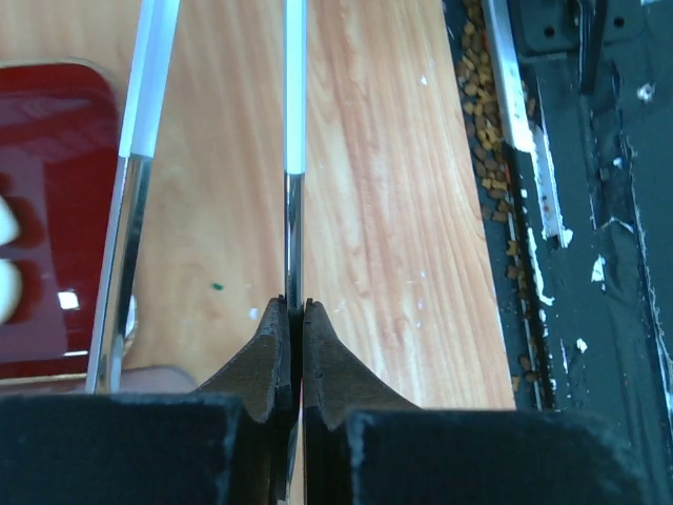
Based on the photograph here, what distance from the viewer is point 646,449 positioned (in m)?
0.270

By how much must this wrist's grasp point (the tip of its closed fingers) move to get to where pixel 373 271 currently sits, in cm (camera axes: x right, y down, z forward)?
(3.3, -0.8, 11.1)

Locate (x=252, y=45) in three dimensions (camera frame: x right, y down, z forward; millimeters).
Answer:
(-48, -118, 257)

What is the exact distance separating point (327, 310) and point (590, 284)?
152 millimetres

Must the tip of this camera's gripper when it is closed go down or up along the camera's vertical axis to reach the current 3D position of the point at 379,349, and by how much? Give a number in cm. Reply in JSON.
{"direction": "down", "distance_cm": 3.6}

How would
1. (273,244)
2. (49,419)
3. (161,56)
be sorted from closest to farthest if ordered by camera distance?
1. (49,419)
2. (161,56)
3. (273,244)

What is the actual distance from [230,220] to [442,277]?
0.124 metres

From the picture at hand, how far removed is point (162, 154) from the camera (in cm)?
25.1

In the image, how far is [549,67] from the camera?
273 mm

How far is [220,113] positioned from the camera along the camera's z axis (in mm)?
254

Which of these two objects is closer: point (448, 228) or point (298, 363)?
point (298, 363)

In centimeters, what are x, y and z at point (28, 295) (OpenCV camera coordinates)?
(-17.1, 2.4, 23.8)

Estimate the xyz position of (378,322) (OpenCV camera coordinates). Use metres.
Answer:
(0.023, 0.039, 0.259)

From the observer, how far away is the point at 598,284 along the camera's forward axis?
10.66 inches

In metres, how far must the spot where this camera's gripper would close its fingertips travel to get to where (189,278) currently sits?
0.123

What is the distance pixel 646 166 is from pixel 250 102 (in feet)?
0.753

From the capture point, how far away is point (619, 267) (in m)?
0.272

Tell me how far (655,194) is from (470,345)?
0.451ft

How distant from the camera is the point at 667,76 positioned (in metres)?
0.275

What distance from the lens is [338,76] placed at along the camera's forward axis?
0.857 feet

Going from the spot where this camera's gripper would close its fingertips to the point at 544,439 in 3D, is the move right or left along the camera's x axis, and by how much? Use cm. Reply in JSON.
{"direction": "right", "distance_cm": 2.8}

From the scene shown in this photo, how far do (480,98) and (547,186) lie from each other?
0.068 m

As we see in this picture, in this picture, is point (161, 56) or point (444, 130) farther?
point (444, 130)

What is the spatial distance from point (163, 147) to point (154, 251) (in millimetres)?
59

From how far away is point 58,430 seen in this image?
31 mm

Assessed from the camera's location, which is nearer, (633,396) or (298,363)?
(298,363)

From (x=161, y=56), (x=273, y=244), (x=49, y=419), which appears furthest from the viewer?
(x=273, y=244)
